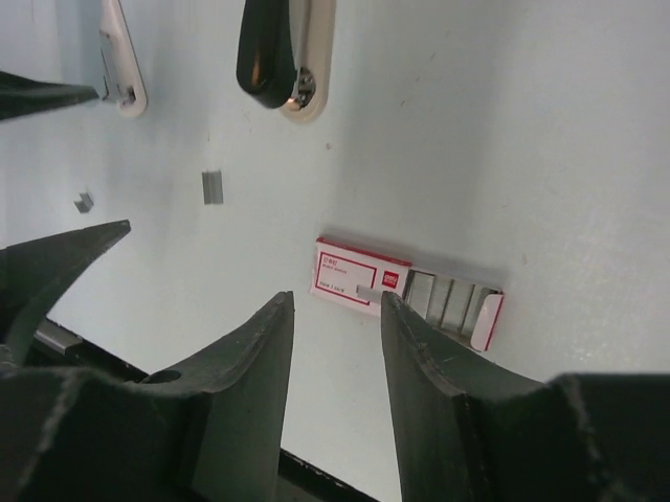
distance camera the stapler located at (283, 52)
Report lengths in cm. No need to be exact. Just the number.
23

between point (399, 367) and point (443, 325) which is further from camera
point (443, 325)

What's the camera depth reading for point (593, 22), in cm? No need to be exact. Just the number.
21

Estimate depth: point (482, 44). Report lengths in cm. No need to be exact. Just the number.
23

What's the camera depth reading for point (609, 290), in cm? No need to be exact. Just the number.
22

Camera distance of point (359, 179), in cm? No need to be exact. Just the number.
27

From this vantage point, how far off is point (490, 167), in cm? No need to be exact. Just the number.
24

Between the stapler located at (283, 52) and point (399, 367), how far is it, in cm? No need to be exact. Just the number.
19

